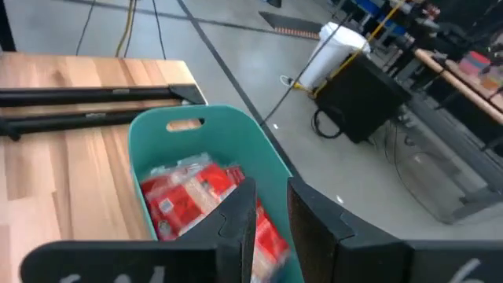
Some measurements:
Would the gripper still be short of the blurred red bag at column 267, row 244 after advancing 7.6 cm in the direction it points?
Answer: Yes
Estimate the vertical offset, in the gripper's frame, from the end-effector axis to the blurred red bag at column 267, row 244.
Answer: Down by 17.9 cm
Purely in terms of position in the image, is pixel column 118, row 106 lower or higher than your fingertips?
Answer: Higher
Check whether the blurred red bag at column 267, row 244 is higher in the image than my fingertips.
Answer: No
